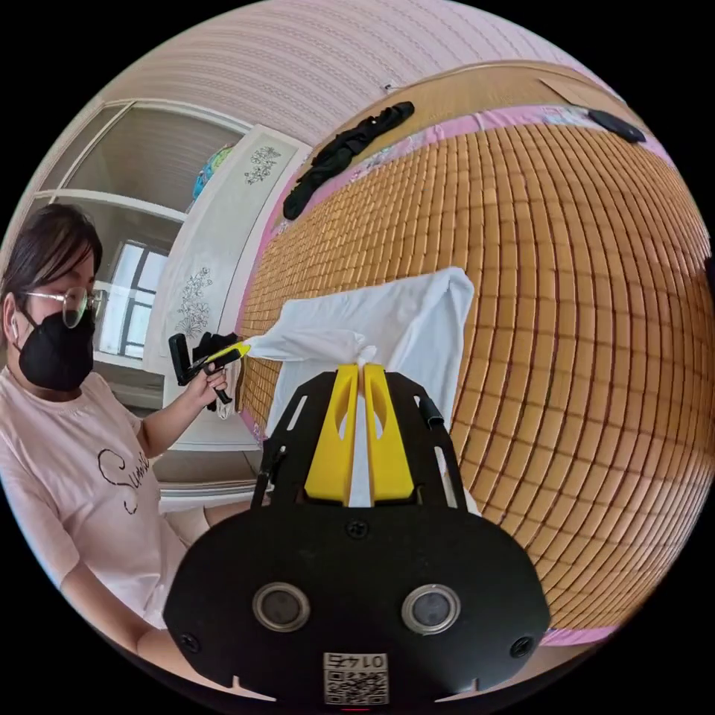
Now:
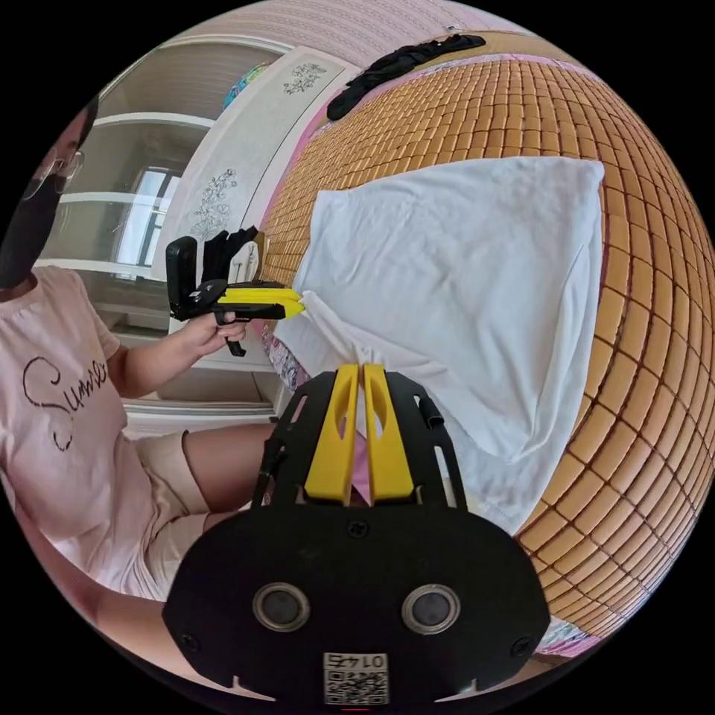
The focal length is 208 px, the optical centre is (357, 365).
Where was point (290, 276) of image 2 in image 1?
[270, 388]
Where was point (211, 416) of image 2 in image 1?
[209, 494]
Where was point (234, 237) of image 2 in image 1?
[216, 339]
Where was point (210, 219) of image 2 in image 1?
[192, 316]
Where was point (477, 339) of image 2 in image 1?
hidden
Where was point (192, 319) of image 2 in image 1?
moved
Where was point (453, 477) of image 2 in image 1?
on the gripper
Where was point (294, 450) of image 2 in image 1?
on the gripper
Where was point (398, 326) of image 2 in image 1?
hidden
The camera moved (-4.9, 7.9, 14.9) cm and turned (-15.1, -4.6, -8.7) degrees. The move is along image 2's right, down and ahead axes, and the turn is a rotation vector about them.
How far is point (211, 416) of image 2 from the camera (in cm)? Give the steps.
Same point in image 1: (209, 494)
Lens distortion: too large to triangulate
Depth by eye ≈ 130.1 cm
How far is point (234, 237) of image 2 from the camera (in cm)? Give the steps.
Same point in image 1: (216, 339)
Lens distortion: too large to triangulate
Depth by eye ≈ 56.6 cm
